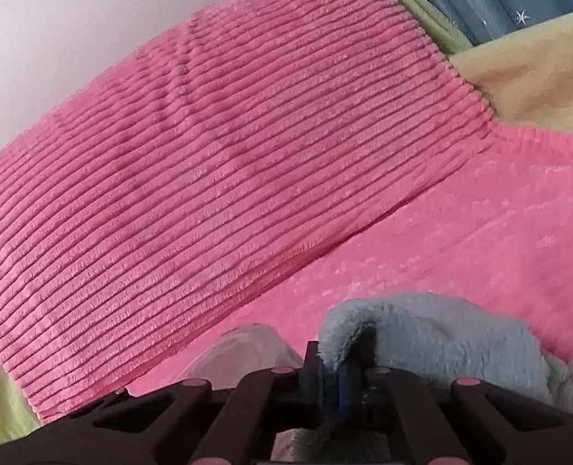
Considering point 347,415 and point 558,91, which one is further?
point 558,91

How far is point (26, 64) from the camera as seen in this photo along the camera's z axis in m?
0.623

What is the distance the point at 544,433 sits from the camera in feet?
0.180

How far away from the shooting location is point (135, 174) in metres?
0.510

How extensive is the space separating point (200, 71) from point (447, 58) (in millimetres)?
355

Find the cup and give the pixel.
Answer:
(242, 352)

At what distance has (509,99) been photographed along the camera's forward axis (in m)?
0.509

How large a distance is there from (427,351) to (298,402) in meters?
0.047

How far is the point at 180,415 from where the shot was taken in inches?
2.83

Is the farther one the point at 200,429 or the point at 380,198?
the point at 380,198

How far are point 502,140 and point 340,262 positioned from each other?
0.293 meters

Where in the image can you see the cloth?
(438, 330)

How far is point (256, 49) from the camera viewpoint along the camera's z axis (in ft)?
1.750

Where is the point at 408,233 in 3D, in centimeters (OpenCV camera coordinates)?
(13.4, 0.0, 43.9)

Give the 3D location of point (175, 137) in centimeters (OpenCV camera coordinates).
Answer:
(-14.7, -12.5, 51.7)

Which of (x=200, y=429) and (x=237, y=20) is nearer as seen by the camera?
(x=200, y=429)

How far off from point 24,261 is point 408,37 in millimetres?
631

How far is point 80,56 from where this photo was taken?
639mm

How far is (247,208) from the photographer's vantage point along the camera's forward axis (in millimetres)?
519
